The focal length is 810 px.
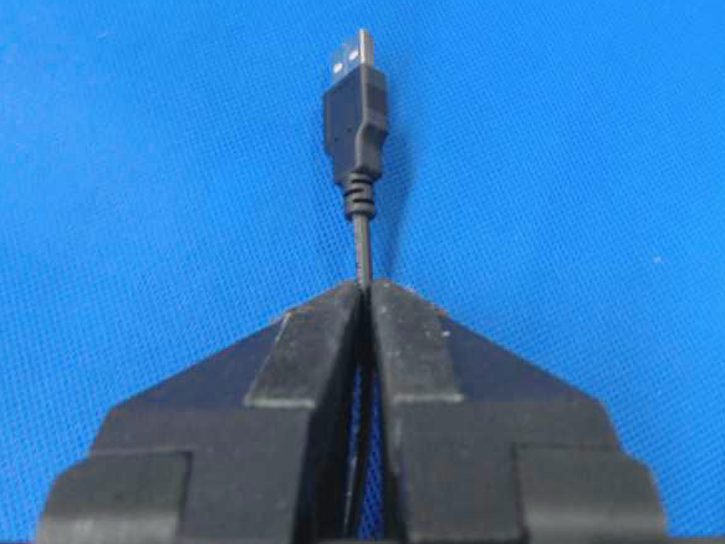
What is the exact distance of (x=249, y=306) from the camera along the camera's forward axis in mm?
159

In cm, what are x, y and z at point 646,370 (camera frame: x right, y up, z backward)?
(5.4, -1.9, -15.5)

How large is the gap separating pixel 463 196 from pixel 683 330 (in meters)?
0.051

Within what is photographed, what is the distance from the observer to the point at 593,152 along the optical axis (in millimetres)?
175

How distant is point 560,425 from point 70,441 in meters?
0.108

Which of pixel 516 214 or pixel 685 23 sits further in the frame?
pixel 685 23

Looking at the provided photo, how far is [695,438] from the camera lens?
0.150m

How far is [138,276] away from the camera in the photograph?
0.156 meters

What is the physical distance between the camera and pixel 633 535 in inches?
2.53

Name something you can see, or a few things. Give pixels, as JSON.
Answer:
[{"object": "wire", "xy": [363, 232]}]

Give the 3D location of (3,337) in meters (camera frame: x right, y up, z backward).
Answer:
(-0.066, -0.012, -0.150)

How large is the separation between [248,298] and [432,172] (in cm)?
4.7

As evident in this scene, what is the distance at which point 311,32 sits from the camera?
7.25 inches

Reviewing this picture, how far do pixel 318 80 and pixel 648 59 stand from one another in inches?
3.01

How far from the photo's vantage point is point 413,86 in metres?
0.180

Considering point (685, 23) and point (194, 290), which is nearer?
point (194, 290)

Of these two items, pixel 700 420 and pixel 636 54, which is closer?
pixel 700 420

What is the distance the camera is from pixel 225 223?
16.2 centimetres
